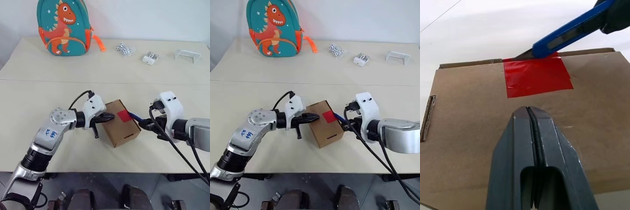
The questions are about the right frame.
Along its longest axis, how long is the tape located at (536,77)?

approx. 4.6 cm

I'd like the distance from the camera to the tape located at (536,77).

approx. 12.9 cm

